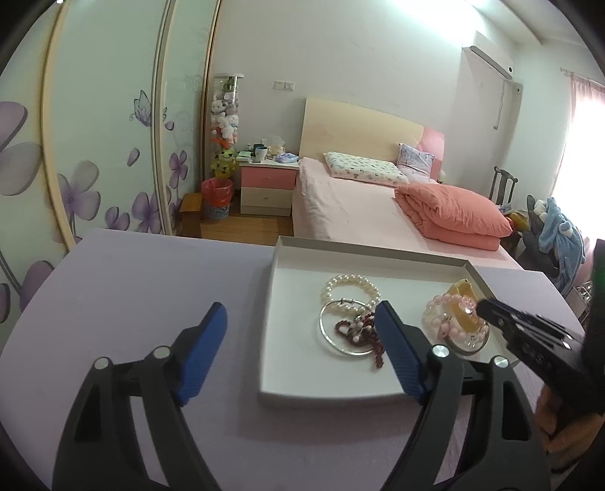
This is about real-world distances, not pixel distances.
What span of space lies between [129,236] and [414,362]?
15.77 inches

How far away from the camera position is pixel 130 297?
213mm

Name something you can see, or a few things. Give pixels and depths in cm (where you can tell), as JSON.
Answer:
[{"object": "purple table", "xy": [132, 302], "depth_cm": 20.9}, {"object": "red beads", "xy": [359, 332], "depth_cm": 22.2}, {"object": "bangle", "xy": [327, 337]}]

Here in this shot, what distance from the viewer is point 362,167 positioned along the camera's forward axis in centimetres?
167.1

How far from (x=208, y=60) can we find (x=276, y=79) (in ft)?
2.06

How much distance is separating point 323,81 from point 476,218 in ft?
5.30

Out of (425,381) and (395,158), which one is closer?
(425,381)

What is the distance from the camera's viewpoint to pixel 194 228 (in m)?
1.49

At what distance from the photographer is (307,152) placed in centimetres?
191.4

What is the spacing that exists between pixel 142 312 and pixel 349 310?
0.23 metres

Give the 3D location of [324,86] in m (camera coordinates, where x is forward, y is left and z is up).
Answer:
(1.657, -0.202, 1.389)

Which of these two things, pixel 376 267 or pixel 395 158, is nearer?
pixel 376 267

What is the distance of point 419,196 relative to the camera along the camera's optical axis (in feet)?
3.95

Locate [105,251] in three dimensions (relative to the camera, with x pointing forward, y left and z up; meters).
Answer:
(0.264, 0.303, -0.007)

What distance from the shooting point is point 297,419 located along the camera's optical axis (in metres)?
0.15

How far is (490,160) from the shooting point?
2070mm

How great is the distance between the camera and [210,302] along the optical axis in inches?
9.29

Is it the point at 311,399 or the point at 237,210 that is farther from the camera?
the point at 237,210
